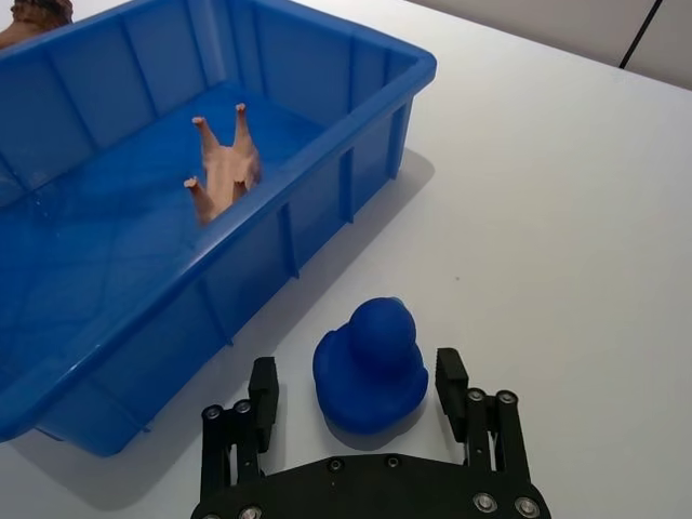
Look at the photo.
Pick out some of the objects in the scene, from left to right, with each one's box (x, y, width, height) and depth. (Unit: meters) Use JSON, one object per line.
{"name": "blue plastic bin", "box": [0, 0, 436, 456], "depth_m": 0.209}
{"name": "brown figurine", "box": [184, 104, 78, 121], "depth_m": 0.219}
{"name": "blue rubber duck", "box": [312, 297, 116, 138], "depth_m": 0.159}

